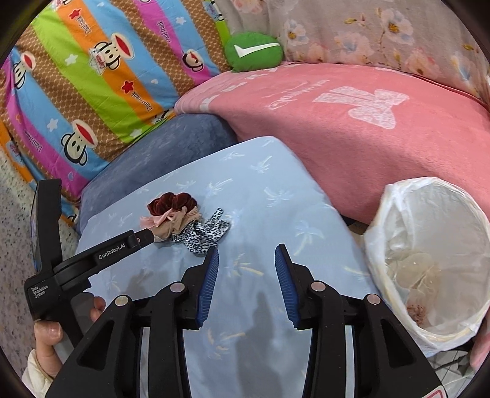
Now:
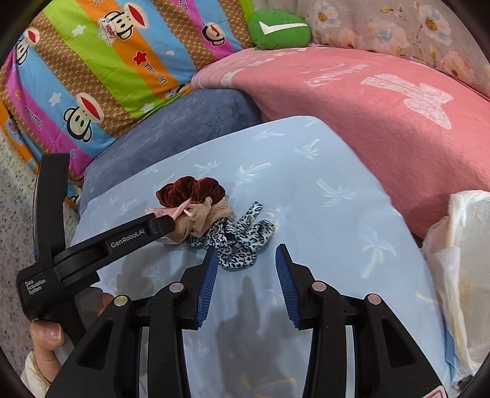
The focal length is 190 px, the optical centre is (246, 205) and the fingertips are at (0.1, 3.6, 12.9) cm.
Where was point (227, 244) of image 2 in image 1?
[196, 237]
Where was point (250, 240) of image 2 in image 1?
[212, 234]
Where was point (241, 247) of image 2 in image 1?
[207, 240]
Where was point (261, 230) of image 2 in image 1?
[220, 226]
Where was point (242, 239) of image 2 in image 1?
[207, 234]
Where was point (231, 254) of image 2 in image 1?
[199, 244]
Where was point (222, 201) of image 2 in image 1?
[194, 209]
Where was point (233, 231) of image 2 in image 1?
[201, 229]
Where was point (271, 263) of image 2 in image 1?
[227, 249]
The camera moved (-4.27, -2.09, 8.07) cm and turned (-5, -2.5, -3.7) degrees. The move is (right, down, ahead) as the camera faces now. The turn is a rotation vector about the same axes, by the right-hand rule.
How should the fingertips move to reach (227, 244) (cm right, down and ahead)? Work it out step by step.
Match in image 1: (196, 237)
Lens distortion: small
Without the rotation = (196, 237) rotated by (5, 2.5, 3.7) degrees = (204, 217)
Parallax in y = 217 - 244 = -27 px
Pixels from centre = 217 - 205 = 12 px
Depth = (focal length × move down - pixels from centre × move ahead) / parallax = (190 × (-2.09) - 12 × 8.07) / (-27) = (-397.1 - 96.84) / (-27) = -493.94 / (-27) = 18.3 cm
Right of the camera = (x - centre x) × depth / focal length = (227 - 246) × 18.3 / 190 = -1.8 cm
Down from the camera = (y - centre y) × depth / focal length = (244 - 205) × 18.3 / 190 = 3.8 cm
Offset = (right, down, depth) - fingertips = (-1.8, 3.8, 18.3) - (0.1, 3.6, 12.9) = (-1.9, 0.2, 5.4) cm
Between the fingers? no
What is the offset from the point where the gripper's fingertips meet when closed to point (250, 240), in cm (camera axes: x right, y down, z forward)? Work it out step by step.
Match in image 1: (212, 234)
Lens distortion: small
Without the rotation = (212, 234) rotated by (5, 2.5, 3.7) degrees = (220, 215)
Parallax in x = 220 - 250 = -30 px
Pixels from centre = 220 - 246 = -26 px
Depth = (focal length × move right - pixels from centre × move ahead) / parallax = (190 × (-4.27) - (-26) × 8.07) / (-30) = (-811.3 - (-209.82)) / (-30) = -601.48 / (-30) = 20.0 cm
Right of the camera = (x - centre x) × depth / focal length = (250 - 246) × 20.0 / 190 = 0.4 cm
Down from the camera = (y - centre y) × depth / focal length = (240 - 205) × 20.0 / 190 = 3.7 cm
Offset = (right, down, depth) - fingertips = (0.4, 3.7, 20.0) - (0.1, 3.6, 12.9) = (0.3, 0.1, 7.1) cm
Between the fingers? no
